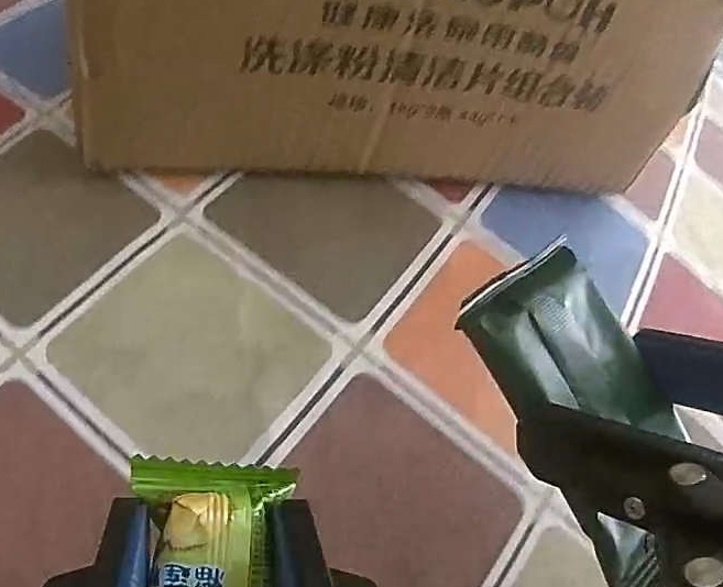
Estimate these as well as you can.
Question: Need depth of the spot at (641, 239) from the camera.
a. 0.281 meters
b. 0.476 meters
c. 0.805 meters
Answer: a.

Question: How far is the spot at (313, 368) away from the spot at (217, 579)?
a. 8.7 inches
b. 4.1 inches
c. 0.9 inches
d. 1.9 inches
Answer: b.

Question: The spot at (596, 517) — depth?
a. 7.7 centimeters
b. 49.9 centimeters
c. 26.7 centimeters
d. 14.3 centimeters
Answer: d.

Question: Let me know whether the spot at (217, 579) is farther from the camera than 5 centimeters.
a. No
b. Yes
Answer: b.

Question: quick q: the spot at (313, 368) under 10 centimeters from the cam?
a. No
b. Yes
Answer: a.

